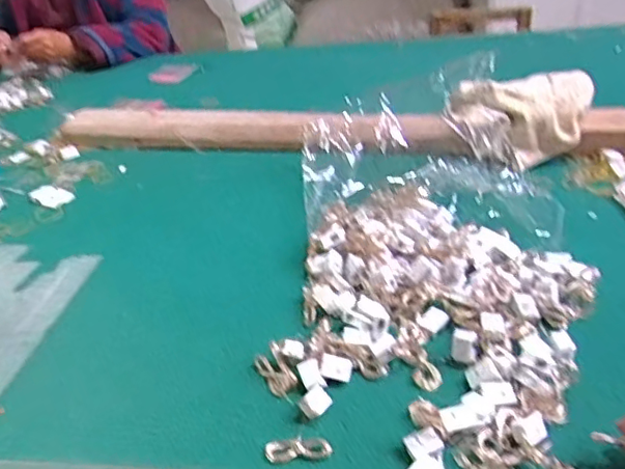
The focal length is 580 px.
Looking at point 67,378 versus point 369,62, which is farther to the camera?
point 369,62

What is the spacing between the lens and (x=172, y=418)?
539 mm

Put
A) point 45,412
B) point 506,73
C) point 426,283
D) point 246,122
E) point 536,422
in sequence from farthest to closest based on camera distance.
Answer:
point 506,73, point 246,122, point 426,283, point 45,412, point 536,422

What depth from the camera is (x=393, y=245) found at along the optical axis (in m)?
0.683

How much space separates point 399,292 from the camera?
2.102ft

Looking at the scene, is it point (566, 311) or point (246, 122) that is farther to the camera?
point (246, 122)

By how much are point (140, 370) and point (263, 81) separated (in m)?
1.223

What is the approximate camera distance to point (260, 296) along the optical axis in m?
0.669

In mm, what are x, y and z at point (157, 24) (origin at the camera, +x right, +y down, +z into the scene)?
(-424, -572, 1579)

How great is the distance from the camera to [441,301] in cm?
62.9

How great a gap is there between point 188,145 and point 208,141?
1.45 inches

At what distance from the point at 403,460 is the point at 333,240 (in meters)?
0.282

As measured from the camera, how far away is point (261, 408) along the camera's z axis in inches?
21.31

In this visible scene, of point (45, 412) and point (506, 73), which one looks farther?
point (506, 73)

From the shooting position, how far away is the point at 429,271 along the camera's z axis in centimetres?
63.7

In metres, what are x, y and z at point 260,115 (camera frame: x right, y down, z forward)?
(-0.094, -0.214, 1.050)

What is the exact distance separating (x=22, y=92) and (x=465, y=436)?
122.3 cm

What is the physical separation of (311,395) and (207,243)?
302 millimetres

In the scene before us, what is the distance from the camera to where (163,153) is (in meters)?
1.010

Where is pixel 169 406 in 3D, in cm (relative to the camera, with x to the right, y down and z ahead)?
(-13.6, 16.3, 55.1)

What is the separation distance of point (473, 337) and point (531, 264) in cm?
14.3

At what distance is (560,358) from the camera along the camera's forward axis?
53.4cm

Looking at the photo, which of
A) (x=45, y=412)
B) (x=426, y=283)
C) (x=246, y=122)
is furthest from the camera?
(x=246, y=122)
